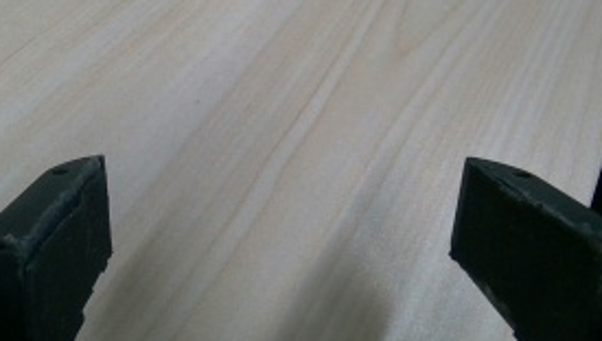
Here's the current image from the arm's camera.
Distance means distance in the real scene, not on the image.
Work out how far the point at (360, 71) is from the point at (495, 73). No need to be exact. Answer: Around 46 mm.
How far back from the lens is the point at (228, 234)? No need to be exact. Answer: Around 123 mm.
In this picture, how far from the camera is the point at (410, 215)? No need to be exact. Answer: Around 136 mm.
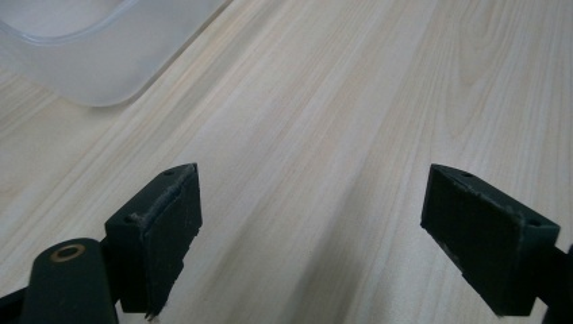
Work out how far the point at (161, 178) is from the point at (480, 216). No need to be exact. Answer: Around 82 mm.
How far back from the lens is the point at (480, 216)? No need to be exact. Answer: Around 69 mm.
In this picture, how far from the camera is the point at (150, 211)? No need to be exact. Answer: Around 67 mm.
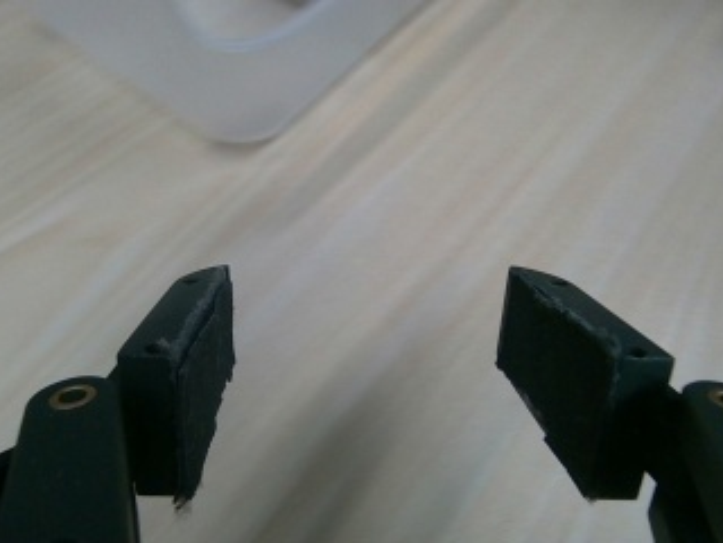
Work out how far the point at (157, 69) is from the point at (260, 197). No need to be exact. Answer: Around 52 mm.
How far back from the lens is the point at (288, 410)? No need to be exact. Answer: Around 138 mm.
In this picture, how far from the camera is the point at (86, 200)? No need to be exact. Answer: Around 161 mm.
